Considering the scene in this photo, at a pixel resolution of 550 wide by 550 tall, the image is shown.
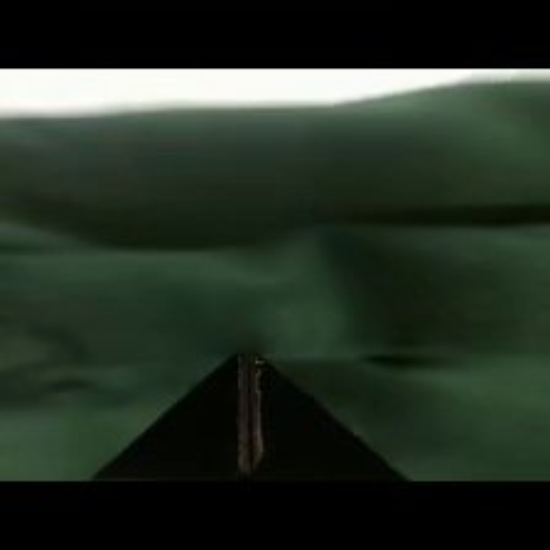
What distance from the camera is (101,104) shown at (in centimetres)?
20.5

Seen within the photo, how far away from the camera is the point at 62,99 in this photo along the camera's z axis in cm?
19.6

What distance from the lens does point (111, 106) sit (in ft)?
0.681
